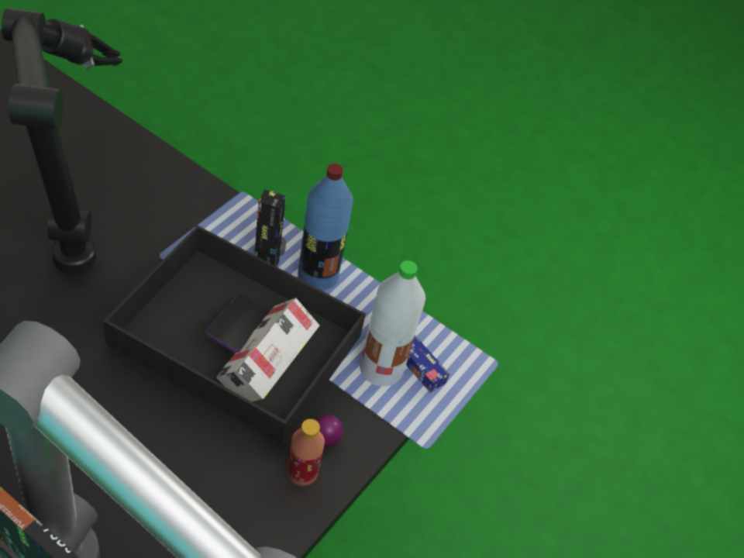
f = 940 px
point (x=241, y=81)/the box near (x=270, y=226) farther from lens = point (x=241, y=81)
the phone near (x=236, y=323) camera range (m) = 1.8
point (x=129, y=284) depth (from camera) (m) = 1.9
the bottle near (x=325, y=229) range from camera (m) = 1.8
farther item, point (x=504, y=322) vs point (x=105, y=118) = point (x=504, y=322)
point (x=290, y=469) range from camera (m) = 1.7
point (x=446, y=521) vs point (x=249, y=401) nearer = point (x=249, y=401)
